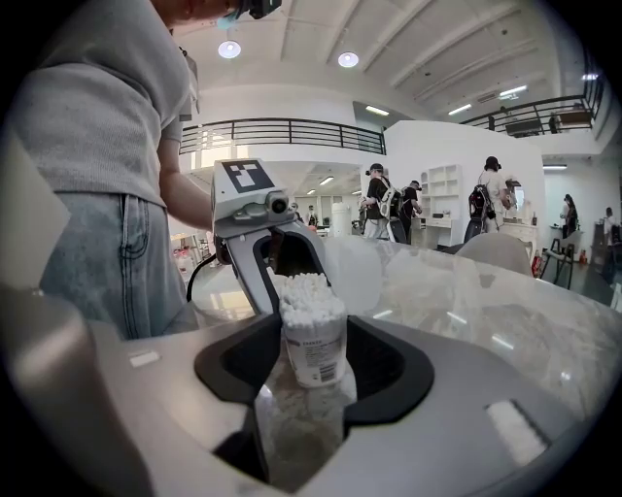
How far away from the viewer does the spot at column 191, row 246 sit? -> 3.07 metres, roughly.
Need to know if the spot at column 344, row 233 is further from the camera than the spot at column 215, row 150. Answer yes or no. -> No
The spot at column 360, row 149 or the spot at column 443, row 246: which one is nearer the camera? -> The spot at column 443, row 246, it seems.
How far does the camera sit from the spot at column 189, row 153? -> I'd estimate 2.62 metres.
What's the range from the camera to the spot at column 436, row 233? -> Estimated at 2.82 metres.
